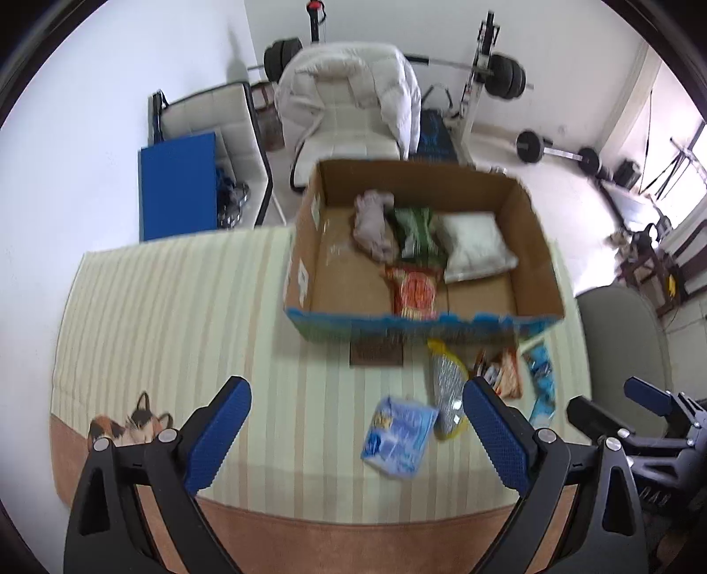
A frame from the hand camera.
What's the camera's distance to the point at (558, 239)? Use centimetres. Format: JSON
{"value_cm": 127}
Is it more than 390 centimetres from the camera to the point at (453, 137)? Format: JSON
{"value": false}
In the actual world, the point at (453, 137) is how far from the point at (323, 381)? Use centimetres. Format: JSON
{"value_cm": 199}
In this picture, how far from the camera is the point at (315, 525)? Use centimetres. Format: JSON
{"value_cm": 26}
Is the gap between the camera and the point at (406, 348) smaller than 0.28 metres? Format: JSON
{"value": false}
